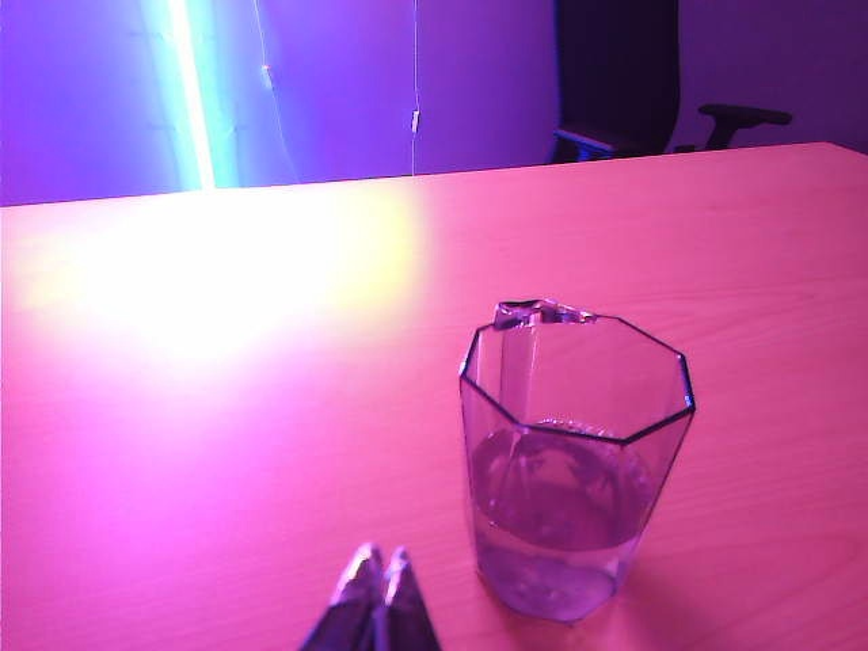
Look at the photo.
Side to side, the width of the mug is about 7.2 centimeters.
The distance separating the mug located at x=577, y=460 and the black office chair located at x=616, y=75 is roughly 166.6 centimeters.
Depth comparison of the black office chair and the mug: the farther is the black office chair.
